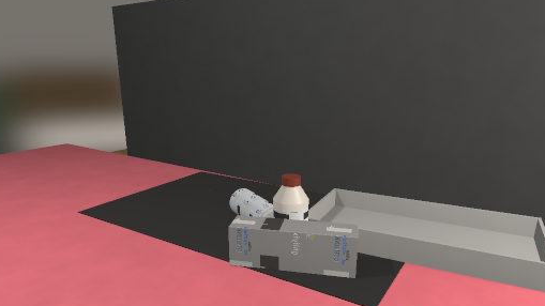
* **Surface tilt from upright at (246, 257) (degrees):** 0°
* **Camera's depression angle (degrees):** 12°
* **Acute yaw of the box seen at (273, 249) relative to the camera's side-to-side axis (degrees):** 11°
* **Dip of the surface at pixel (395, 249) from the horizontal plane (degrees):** 90°
